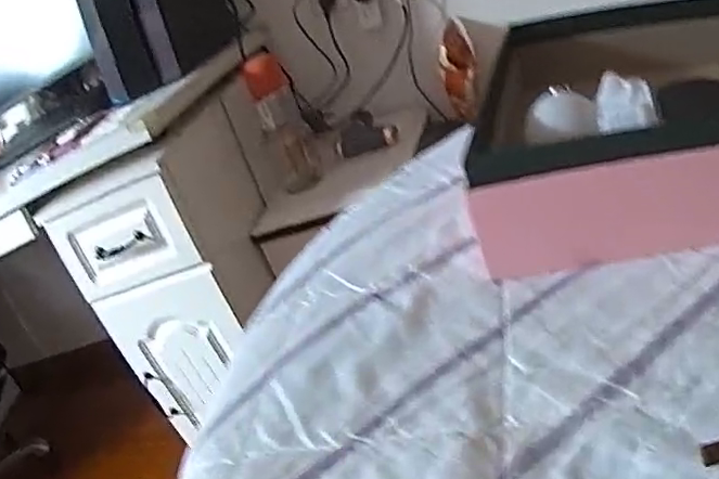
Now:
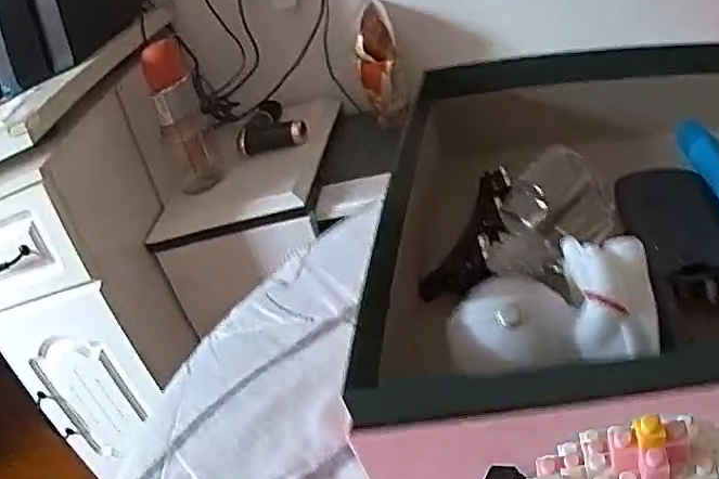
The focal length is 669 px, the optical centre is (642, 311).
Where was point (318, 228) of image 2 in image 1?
hidden
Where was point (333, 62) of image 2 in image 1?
[418, 75]
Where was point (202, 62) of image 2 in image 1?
[296, 79]
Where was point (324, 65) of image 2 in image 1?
[410, 79]
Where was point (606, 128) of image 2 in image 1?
[652, 64]
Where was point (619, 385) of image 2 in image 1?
[642, 145]
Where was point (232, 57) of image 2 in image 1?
[324, 74]
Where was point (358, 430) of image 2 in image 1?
[471, 188]
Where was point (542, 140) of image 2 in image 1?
[603, 75]
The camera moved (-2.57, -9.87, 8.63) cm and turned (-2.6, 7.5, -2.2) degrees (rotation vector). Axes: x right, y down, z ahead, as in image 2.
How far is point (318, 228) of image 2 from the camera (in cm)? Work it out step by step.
Match in image 1: hidden, so can't triangulate
Depth by eye: about 95.2 cm
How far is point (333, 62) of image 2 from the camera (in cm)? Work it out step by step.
Match in image 1: (418, 75)
Lens distortion: too large to triangulate
Depth by eye: about 112.3 cm
